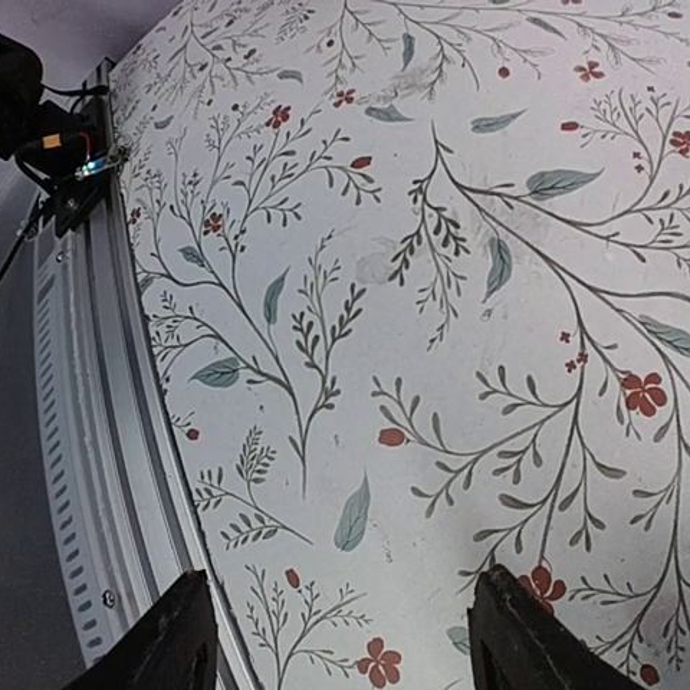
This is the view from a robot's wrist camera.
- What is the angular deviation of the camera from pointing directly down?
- Approximately 34°
